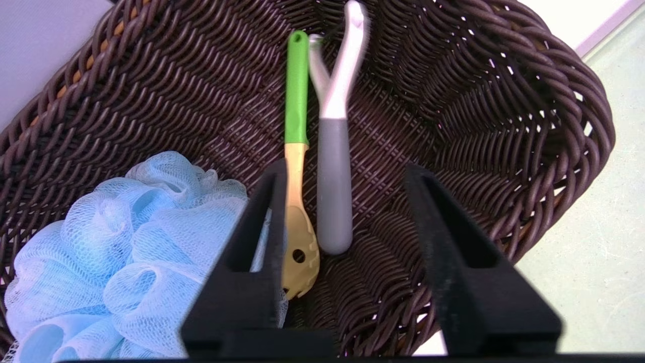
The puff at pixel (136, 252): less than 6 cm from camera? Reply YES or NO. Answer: NO
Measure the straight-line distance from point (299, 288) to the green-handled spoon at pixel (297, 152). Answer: ~8.8 cm
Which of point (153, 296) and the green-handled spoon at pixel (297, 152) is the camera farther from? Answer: The green-handled spoon at pixel (297, 152)
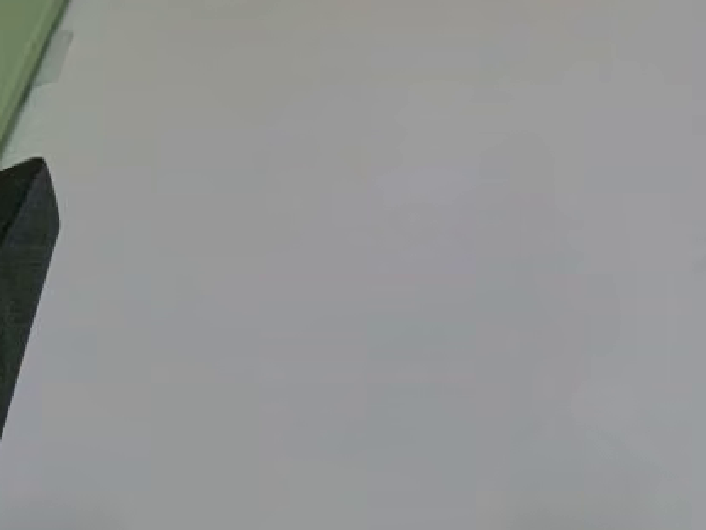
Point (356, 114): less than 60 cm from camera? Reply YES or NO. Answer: YES
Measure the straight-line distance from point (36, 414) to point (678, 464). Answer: ~13.9 cm
